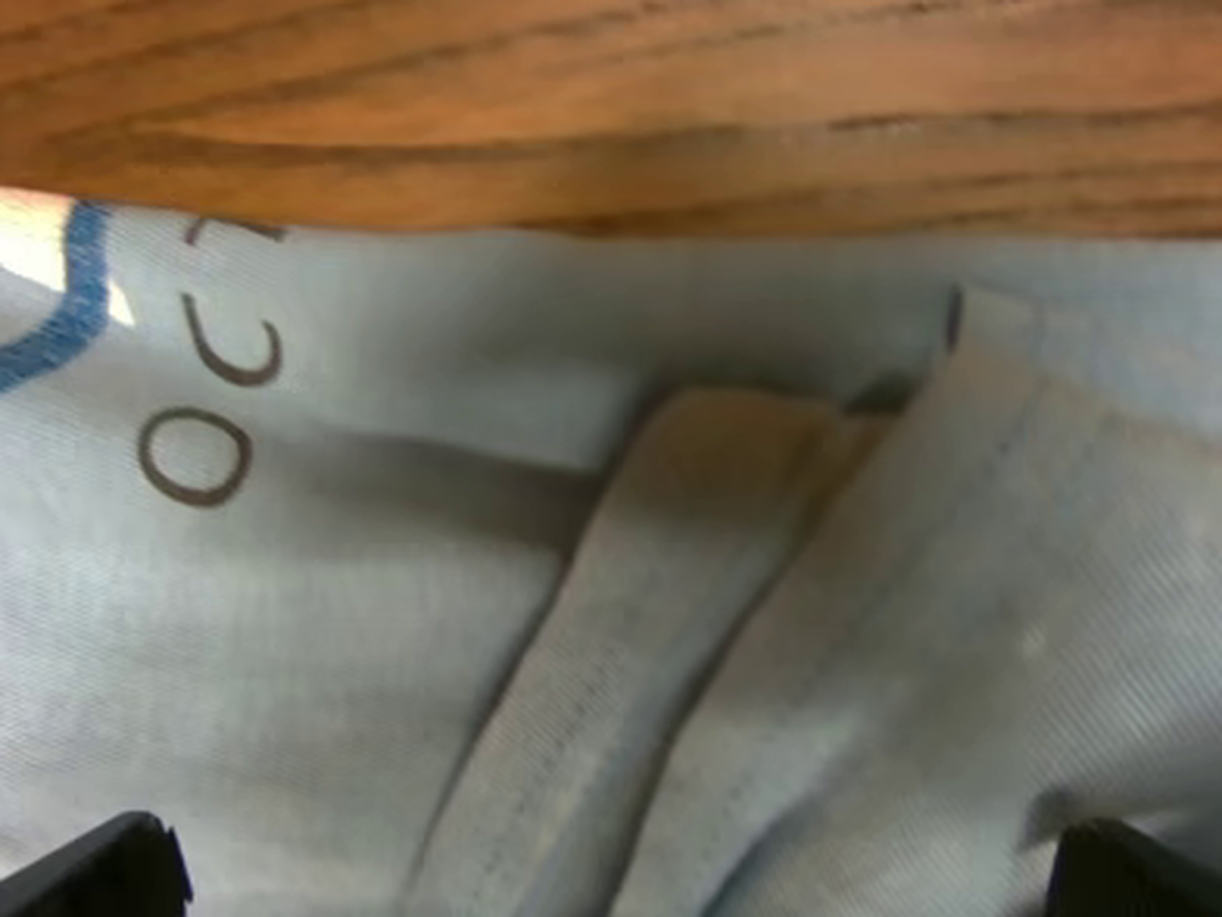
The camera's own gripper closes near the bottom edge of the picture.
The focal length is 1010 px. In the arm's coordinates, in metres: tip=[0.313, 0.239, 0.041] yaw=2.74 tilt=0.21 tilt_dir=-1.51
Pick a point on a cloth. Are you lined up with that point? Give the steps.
Cloth: at (618, 594)
Where the gripper would land: (641, 710)
Offset right in the image: about -0.003 m
Offset up in the image: about 0.015 m
Image right, in the arm's axes = (cos(yaw), sin(yaw)) = (cos(2.74), sin(2.74)) = (-0.920, 0.391)
Image up, in the arm's axes = (-sin(yaw), cos(yaw)) = (-0.391, -0.920)
Move = offset right * image right + offset up * image up = -0.003 * (-0.920, 0.391) + 0.015 * (-0.391, -0.920) = (-0.003, -0.015) m
New position = tip + move = (0.313, 0.239) + (-0.003, -0.015) = (0.310, 0.224) m
Length of the move = sqrt((-0.003)^2 + (-0.015)^2) = 0.015 m
Lined up (within 0.02 m)? 0.015 < 0.02, so yes
